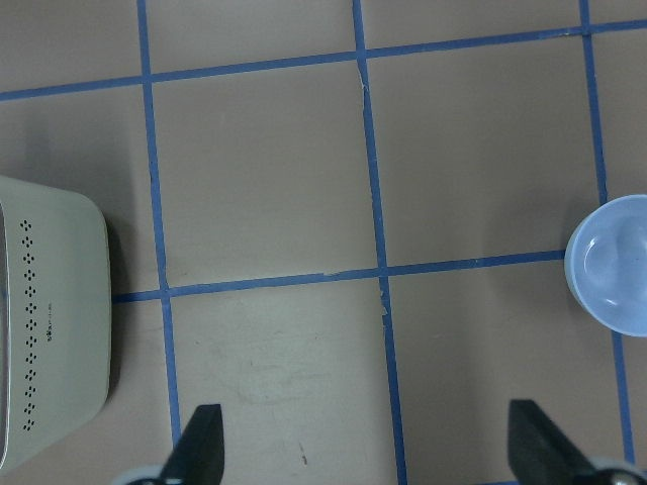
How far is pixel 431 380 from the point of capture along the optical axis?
0.51 meters

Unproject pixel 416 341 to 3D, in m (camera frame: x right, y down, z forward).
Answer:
(0.090, 0.106, 0.504)

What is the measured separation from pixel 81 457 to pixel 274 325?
10.29 inches

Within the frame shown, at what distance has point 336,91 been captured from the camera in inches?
19.50

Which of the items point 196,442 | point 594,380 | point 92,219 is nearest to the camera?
point 196,442

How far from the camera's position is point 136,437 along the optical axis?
1.696 feet

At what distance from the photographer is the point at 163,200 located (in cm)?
50.6

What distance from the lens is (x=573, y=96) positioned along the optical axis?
0.49 m

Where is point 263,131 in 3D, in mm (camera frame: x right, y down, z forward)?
(-72, -116, 499)

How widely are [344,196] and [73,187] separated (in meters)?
0.29

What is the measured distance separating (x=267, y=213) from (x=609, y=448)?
44.1cm

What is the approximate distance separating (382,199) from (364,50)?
15.7 cm

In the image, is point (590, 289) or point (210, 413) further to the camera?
point (590, 289)

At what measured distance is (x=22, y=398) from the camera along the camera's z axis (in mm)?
364

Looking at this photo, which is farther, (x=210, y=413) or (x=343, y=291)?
(x=343, y=291)

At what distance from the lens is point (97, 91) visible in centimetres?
50.3

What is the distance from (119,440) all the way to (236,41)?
448mm

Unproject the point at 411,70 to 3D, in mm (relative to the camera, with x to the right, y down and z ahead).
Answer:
(83, -178, 492)

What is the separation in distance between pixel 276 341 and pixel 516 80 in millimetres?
372

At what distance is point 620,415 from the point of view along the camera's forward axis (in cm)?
50.0

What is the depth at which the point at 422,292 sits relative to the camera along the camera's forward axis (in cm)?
50.2

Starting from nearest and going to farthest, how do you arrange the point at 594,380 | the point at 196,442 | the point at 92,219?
the point at 196,442
the point at 92,219
the point at 594,380

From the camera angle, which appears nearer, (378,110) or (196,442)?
(196,442)
